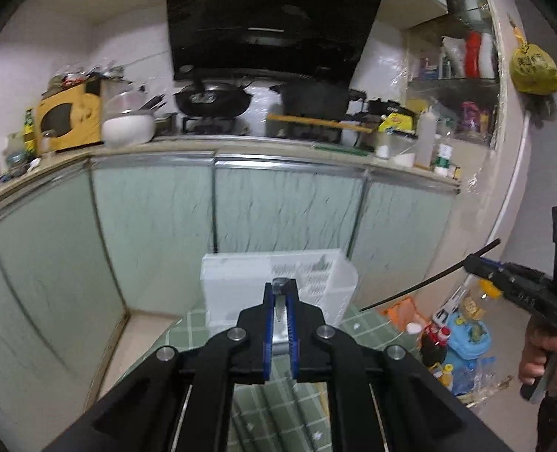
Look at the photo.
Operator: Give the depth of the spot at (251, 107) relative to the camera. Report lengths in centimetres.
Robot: 105.4 cm
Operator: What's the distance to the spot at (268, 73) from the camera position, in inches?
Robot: 37.2 in
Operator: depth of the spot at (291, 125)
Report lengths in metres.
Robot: 0.875 m
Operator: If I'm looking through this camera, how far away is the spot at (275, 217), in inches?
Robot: 27.3 in
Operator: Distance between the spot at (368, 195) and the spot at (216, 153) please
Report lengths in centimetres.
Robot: 47.0 cm
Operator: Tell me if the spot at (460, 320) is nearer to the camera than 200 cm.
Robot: Yes
